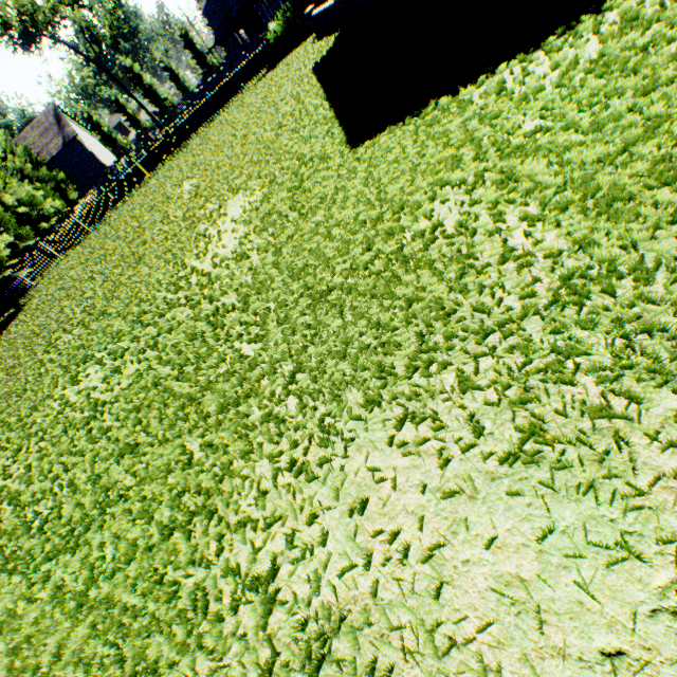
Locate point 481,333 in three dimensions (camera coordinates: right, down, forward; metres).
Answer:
(0.94, -0.03, 2.21)

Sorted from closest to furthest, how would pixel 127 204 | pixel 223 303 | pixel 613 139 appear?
pixel 613 139
pixel 223 303
pixel 127 204

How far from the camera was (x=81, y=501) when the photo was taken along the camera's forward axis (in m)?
3.66

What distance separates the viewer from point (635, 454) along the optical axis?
5.00ft

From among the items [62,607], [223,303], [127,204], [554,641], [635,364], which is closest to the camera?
[554,641]

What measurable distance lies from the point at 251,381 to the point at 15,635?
3004 millimetres

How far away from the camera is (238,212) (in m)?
6.88

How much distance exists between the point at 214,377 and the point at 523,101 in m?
4.44

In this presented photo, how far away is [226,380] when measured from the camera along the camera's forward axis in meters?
3.58

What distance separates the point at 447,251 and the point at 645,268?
4.27 ft

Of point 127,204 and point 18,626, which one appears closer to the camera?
point 18,626

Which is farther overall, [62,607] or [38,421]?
[38,421]

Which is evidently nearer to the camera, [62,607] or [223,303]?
[62,607]

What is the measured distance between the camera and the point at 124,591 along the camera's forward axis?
8.63 ft

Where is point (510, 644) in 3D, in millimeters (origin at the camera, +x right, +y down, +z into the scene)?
(707, 1260, 1393)

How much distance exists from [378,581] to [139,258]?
32.5 feet

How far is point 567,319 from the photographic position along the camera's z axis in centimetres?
198

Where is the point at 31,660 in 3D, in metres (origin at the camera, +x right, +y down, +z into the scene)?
(-2.44, 2.56, 2.69)

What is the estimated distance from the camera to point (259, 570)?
217 centimetres

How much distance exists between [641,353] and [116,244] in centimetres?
1512

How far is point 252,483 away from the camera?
259 cm

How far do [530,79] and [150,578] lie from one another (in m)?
5.96

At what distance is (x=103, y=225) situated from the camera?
18516 millimetres
